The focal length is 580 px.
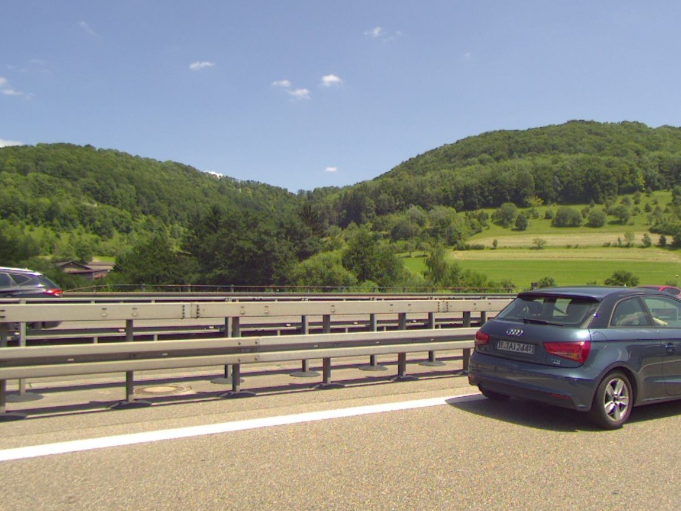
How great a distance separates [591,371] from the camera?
19.1ft

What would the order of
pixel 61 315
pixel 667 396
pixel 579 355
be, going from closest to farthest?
1. pixel 579 355
2. pixel 61 315
3. pixel 667 396

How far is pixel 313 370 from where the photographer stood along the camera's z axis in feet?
30.2

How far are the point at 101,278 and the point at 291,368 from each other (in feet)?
22.1

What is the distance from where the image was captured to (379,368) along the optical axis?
9432 mm

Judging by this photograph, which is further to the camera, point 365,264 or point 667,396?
point 365,264

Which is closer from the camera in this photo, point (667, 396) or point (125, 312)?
point (125, 312)

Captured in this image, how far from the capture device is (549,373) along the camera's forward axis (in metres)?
5.55

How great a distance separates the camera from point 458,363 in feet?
20.9

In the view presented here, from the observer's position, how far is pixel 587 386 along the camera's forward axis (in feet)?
19.4

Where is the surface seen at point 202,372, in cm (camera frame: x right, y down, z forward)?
(-216, 175, 898)

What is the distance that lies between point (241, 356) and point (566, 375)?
11.8ft

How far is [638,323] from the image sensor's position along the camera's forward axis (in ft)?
20.9

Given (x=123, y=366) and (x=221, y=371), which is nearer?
(x=123, y=366)

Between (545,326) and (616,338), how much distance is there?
28.3 inches

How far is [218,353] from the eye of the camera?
6.80 metres

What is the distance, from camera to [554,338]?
18.8 feet

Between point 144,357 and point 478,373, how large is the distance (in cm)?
362

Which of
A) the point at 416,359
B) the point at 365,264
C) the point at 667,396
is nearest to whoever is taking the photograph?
the point at 667,396

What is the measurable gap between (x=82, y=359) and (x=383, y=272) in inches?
2644

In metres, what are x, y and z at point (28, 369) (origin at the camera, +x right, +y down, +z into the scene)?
(-3.12, 1.09, 5.68)

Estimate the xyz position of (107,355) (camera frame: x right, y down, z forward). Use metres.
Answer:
(-2.53, 1.04, 6.19)

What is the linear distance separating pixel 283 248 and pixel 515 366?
73.5 m
